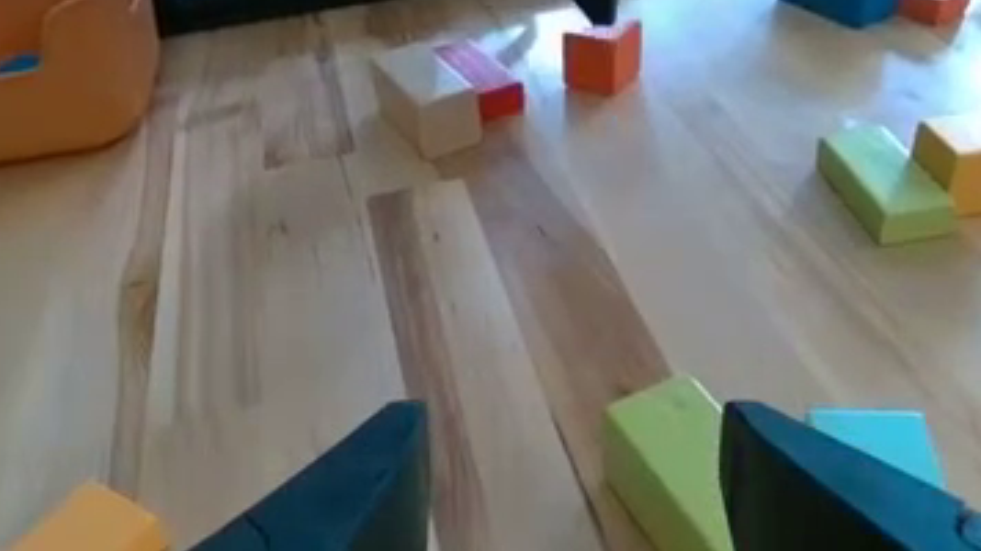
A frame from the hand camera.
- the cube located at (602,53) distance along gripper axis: 35.0 cm
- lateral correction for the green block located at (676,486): right by 3.3 cm
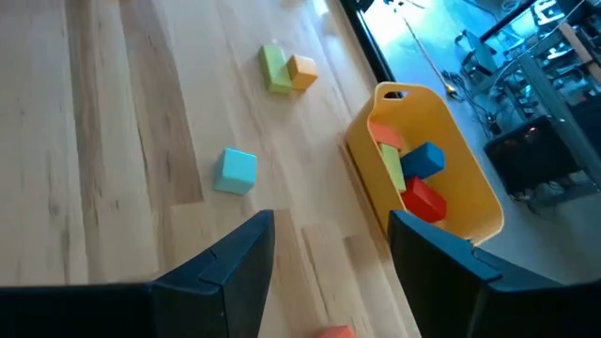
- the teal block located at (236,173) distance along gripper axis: 14.7 cm
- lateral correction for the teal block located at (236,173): left by 7.0 cm
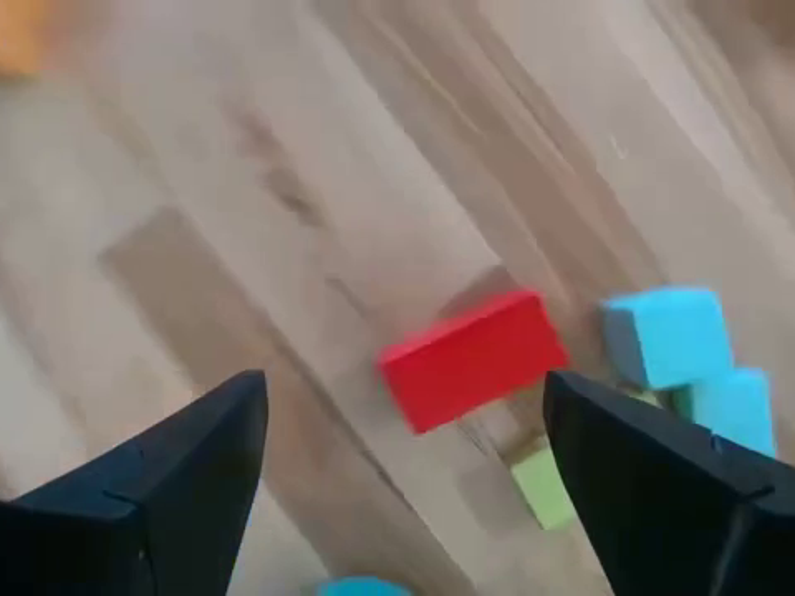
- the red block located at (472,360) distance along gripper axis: 6.6 cm
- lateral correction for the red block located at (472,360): right by 2.7 cm
